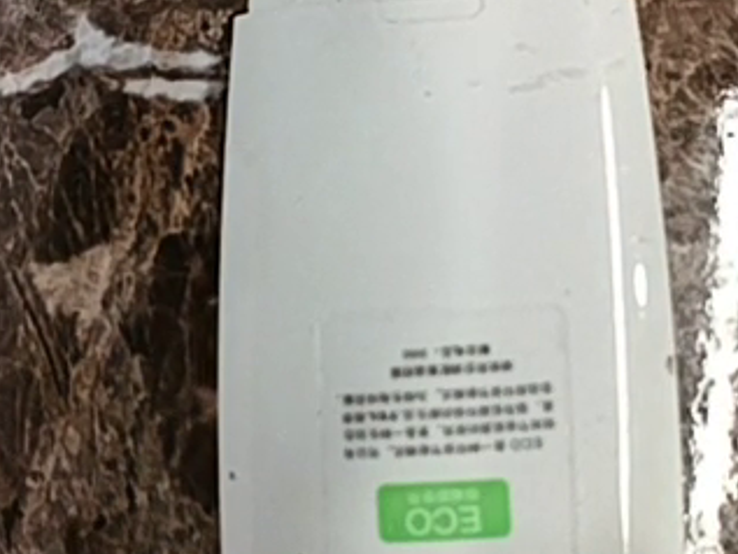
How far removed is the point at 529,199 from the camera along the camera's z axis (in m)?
0.092

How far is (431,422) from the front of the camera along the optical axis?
0.291 ft

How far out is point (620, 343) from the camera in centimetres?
8.7

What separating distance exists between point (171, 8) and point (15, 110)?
32 millimetres

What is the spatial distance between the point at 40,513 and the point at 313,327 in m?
0.055

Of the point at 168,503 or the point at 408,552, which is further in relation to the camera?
the point at 168,503

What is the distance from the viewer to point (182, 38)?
0.407 feet

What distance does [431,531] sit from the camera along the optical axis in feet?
0.282

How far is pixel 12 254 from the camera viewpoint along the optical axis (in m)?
0.120

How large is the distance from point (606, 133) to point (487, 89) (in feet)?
0.051

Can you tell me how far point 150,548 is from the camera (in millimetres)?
107

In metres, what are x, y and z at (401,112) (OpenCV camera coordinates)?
(0.004, -0.020, 0.097)

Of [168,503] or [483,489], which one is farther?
[168,503]

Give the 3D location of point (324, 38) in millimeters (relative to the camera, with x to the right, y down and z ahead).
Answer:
(-6, -31, 102)

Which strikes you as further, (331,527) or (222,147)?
(222,147)

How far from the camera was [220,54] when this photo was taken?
0.401ft

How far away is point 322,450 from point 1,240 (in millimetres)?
68

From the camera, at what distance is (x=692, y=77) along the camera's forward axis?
11.1 cm

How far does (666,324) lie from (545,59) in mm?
36

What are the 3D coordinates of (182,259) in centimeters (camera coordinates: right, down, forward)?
(-2.7, -0.2, 11.6)
